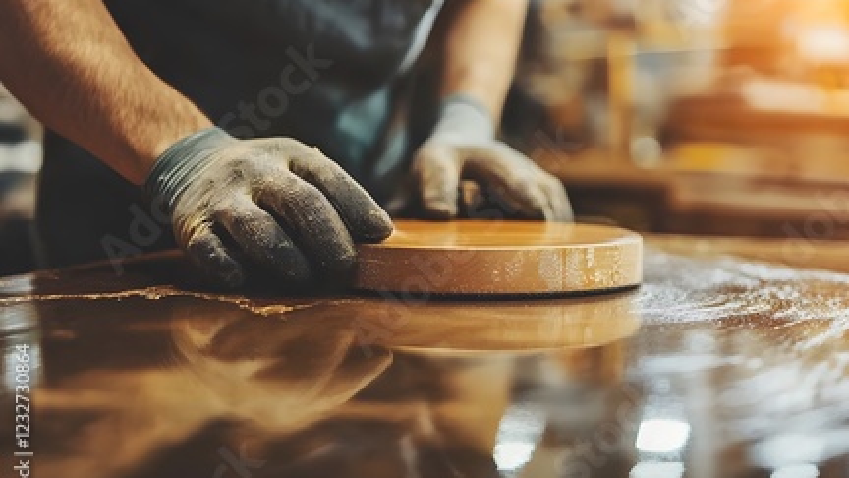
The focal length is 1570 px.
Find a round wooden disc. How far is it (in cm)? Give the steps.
Pixel: (500, 258)
Endpoints: (358, 262), (641, 256)
Size in pixels = sqrt((641 - 358)**2 + (262 - 256)**2) = 283 px
True size ~ 21.7 cm
Depth = focal length * true size / size in pixels = 1570 * 21.7 / 283 = 120.4 cm
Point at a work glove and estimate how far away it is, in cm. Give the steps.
Pixel: (264, 209)
Endpoints: (148, 179), (380, 240)
Size in pixels = sqrt((380 - 148)**2 + (240 - 179)**2) = 240 px
True size ~ 18.1 cm
Depth = focal length * true size / size in pixels = 1570 * 18.1 / 240 = 118.4 cm
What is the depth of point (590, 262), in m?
1.225
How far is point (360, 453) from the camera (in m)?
0.853
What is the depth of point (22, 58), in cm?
129.7
